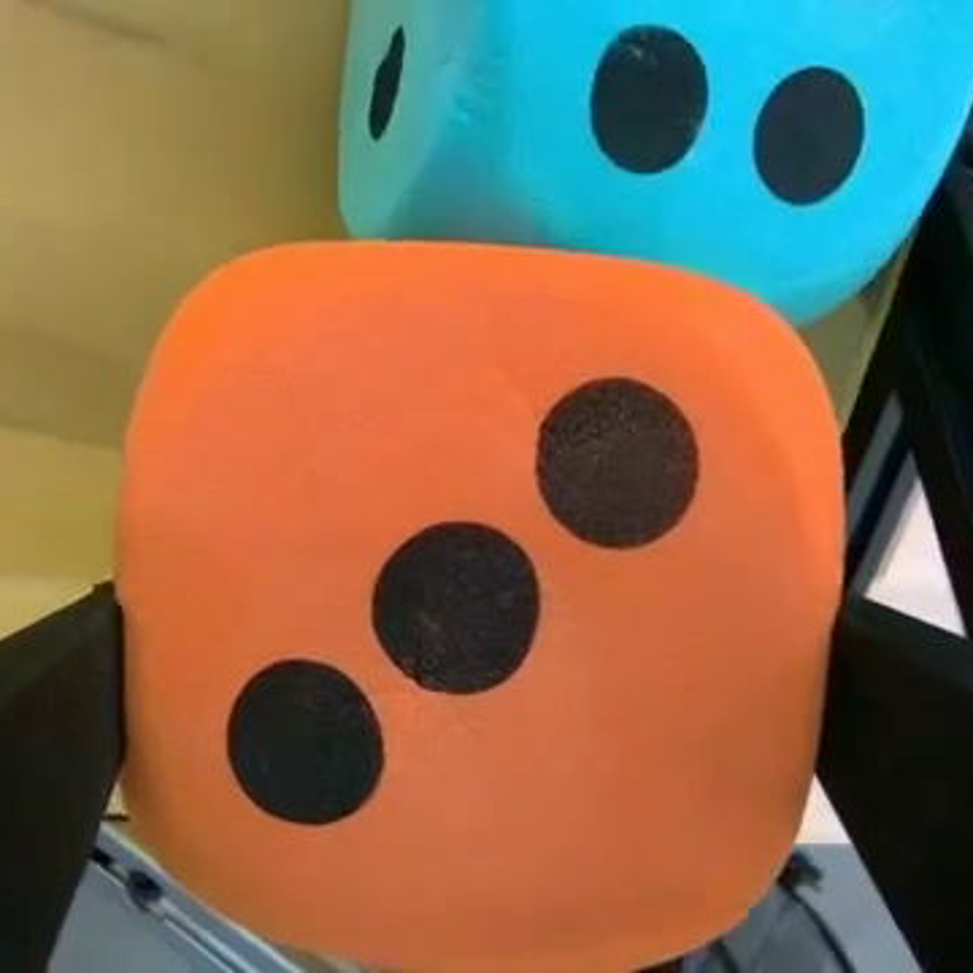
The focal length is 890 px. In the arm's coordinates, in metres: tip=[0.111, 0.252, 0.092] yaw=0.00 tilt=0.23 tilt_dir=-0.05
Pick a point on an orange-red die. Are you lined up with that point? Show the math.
Orange-red die: pixel (471, 582)
Going straight down, the gripper lands at: (485, 630)
Error right in the image: about -0.006 m
Error up in the image: about 0.013 m
Image right, in the arm's axes = (cos(yaw), sin(yaw)) = (cos(0.00), sin(0.00)) = (1.000, 0.000)
Image up, in the arm's axes = (-sin(yaw), cos(yaw)) = (0.000, 1.000)
Move = error right * image right + error up * image up = -0.006 * (1.000, 0.000) + 0.013 * (0.000, 1.000) = (-0.006, 0.013) m
Goal = tip + move = (0.111, 0.252) + (-0.006, 0.013) = (0.105, 0.265) m
Distance to move = sqrt((-0.006)^2 + 0.013^2) = 0.014 m
Lined up (within 0.02 m)? 0.014 < 0.02, so yes
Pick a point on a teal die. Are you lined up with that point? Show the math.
Teal die: pixel (701, 125)
Going straight down, the gripper lands at: (485, 630)
Error right in the image: about 0.034 m
Error up in the image: about 0.058 m
Image right, in the arm's axes = (cos(yaw), sin(yaw)) = (cos(0.00), sin(0.00)) = (1.000, 0.000)
Image up, in the arm's axes = (-sin(yaw), cos(yaw)) = (0.000, 1.000)
Move = error right * image right + error up * image up = 0.034 * (1.000, 0.000) + 0.058 * (0.000, 1.000) = (0.034, 0.058) m
Goal = tip + move = (0.111, 0.252) + (0.034, 0.058) = (0.145, 0.310) m
Distance to move = sqrt(0.034^2 + 0.058^2) = 0.067 m
Lined up (within 0.02 m)? 0.067 >= 0.02, so no
